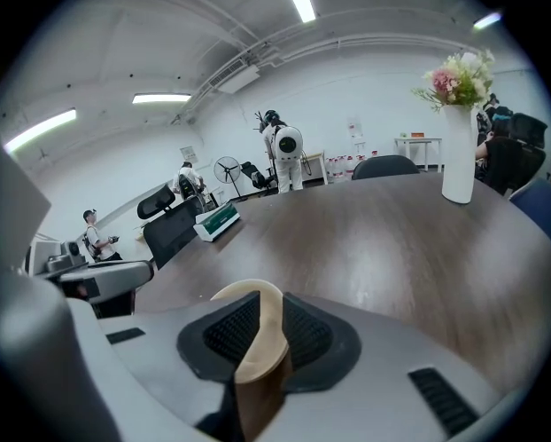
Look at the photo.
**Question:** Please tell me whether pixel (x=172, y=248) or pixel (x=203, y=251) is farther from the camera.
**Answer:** Depth comparison of pixel (x=172, y=248) and pixel (x=203, y=251): the farther is pixel (x=172, y=248).

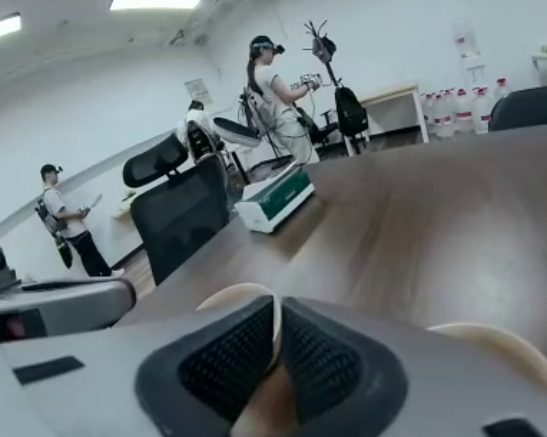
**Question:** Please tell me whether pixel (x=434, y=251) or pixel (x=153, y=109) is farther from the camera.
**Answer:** Depth comparison of pixel (x=434, y=251) and pixel (x=153, y=109): the farther is pixel (x=153, y=109).

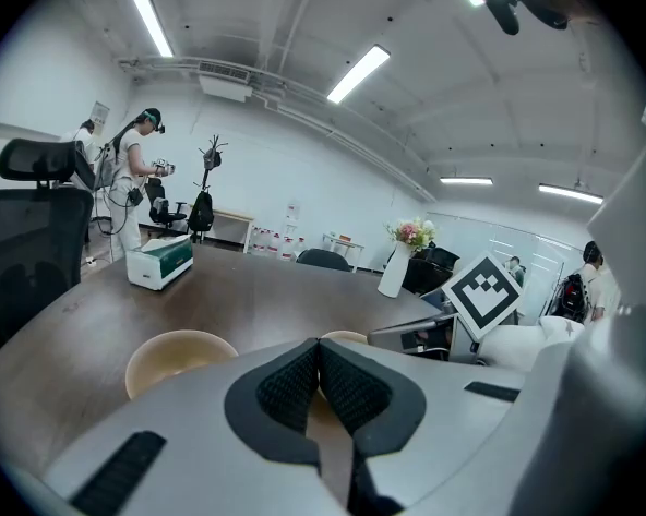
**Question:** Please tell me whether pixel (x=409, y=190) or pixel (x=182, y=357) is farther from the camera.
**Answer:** Depth comparison of pixel (x=409, y=190) and pixel (x=182, y=357): the farther is pixel (x=409, y=190).

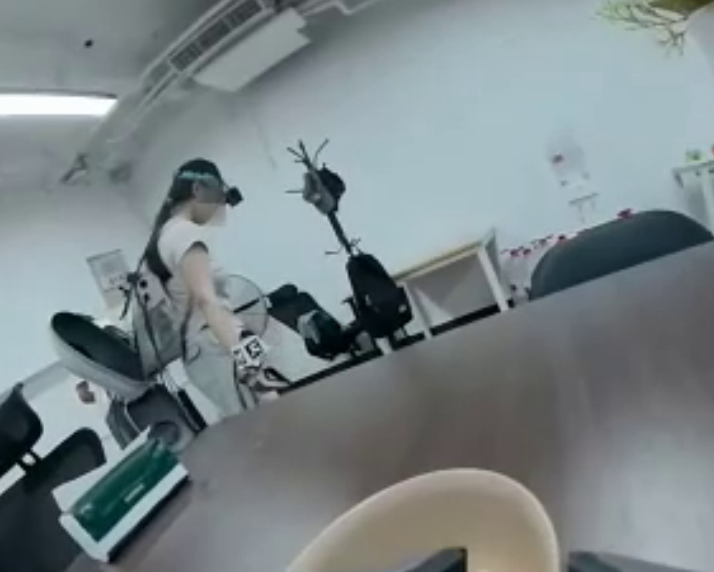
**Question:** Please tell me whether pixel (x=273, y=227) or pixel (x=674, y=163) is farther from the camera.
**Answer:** Depth comparison of pixel (x=273, y=227) and pixel (x=674, y=163): the farther is pixel (x=273, y=227).

